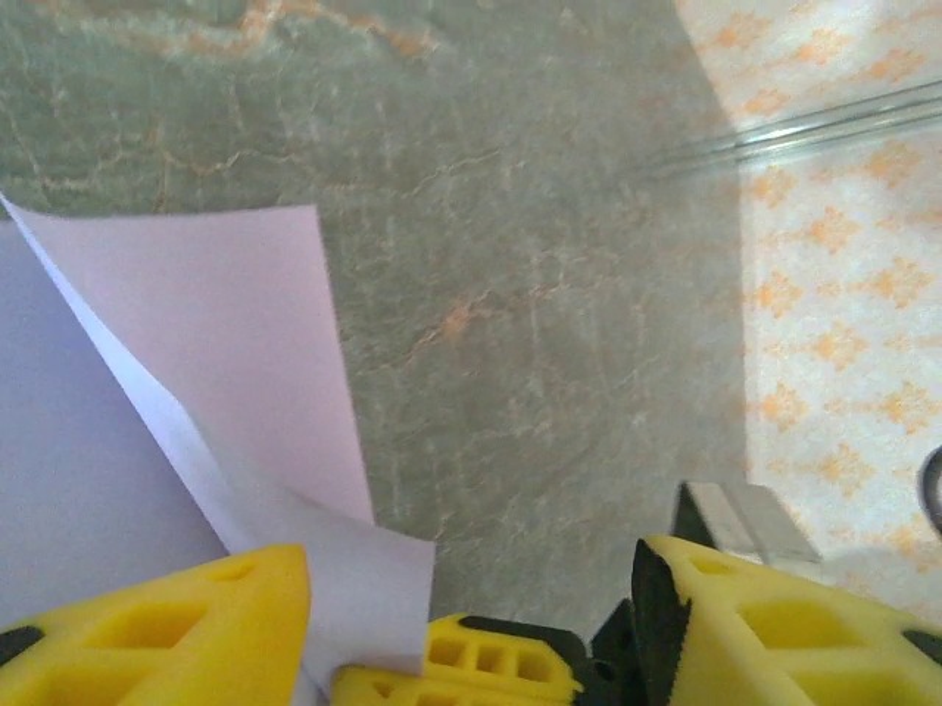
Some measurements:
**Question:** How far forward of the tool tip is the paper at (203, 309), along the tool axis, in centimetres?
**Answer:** Roughly 5.9 centimetres.

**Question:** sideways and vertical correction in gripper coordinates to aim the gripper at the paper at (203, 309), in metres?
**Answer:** 0.064 metres left; 0.022 metres up.

